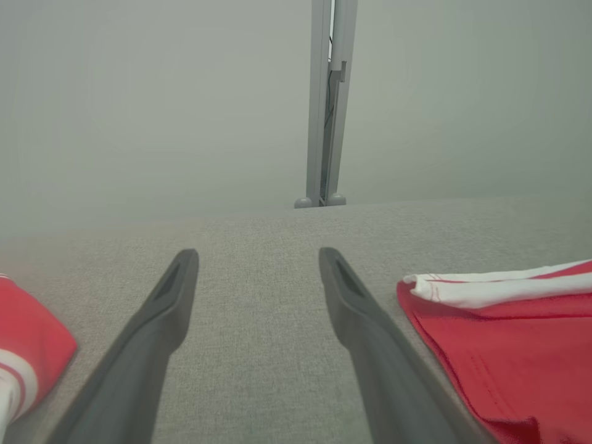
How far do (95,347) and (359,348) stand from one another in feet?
0.656

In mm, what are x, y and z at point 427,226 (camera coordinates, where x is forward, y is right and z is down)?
(338, 139, 6)

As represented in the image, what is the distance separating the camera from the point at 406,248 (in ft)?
0.976

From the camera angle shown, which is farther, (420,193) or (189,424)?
(420,193)

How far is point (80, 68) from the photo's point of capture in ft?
1.600

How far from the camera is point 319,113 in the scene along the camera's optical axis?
59.5 cm

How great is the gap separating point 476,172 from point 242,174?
517 mm

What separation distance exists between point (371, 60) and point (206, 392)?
0.586 meters

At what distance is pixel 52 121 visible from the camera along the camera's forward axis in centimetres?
52.2

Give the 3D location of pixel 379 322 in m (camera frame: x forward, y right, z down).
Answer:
(0.075, 0.020, 0.025)

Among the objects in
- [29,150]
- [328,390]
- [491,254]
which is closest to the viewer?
[328,390]

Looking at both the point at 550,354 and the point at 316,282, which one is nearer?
the point at 550,354

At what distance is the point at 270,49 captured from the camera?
0.523 m

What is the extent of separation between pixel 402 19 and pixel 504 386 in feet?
1.885

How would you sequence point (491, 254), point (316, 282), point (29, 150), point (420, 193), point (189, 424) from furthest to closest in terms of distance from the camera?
point (420, 193)
point (29, 150)
point (491, 254)
point (316, 282)
point (189, 424)

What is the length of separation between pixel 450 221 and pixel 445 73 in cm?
37.9

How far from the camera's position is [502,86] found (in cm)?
61.7

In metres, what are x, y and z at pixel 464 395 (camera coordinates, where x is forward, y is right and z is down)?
(0.163, 0.090, 0.093)

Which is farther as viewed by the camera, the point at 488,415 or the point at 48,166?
the point at 48,166

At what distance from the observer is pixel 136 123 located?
54.7 cm

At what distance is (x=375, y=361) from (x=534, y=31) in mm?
749

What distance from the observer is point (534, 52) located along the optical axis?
0.592 meters

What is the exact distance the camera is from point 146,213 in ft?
2.119
